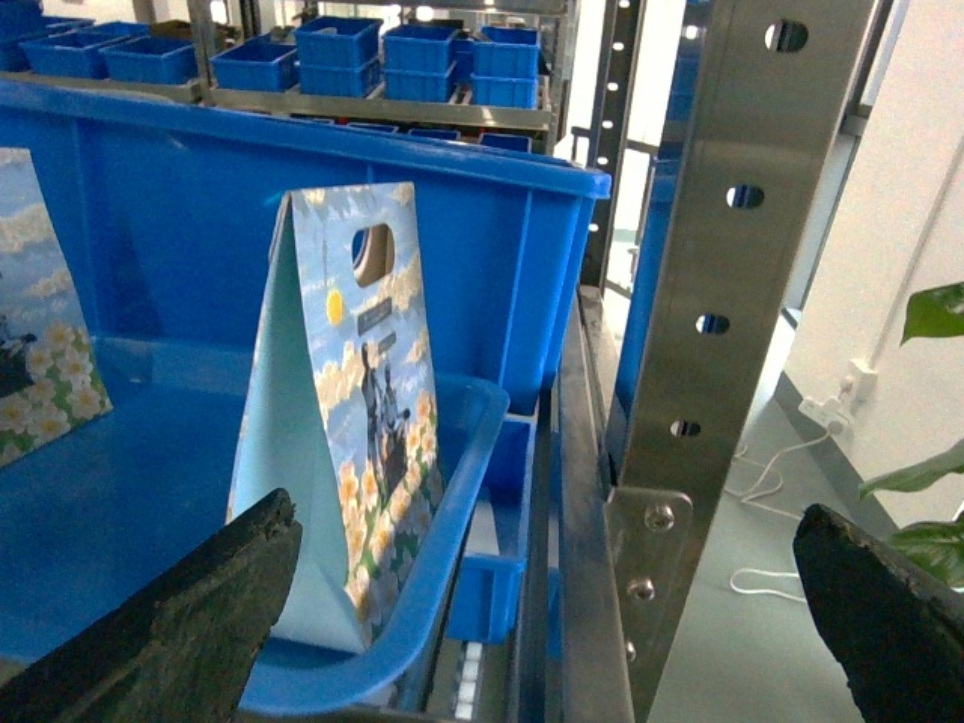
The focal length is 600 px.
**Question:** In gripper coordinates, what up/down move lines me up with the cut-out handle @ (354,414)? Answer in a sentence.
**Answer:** Go 46 millimeters down.

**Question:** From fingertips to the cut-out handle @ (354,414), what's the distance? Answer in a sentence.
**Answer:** The gap is 120 millimeters.

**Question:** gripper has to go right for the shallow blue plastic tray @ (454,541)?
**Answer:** no

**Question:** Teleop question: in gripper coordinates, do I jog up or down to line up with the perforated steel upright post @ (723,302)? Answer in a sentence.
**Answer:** Move the gripper down.

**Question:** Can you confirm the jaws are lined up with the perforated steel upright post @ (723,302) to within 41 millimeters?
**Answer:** no

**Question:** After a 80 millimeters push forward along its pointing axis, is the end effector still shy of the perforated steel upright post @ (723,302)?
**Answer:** yes

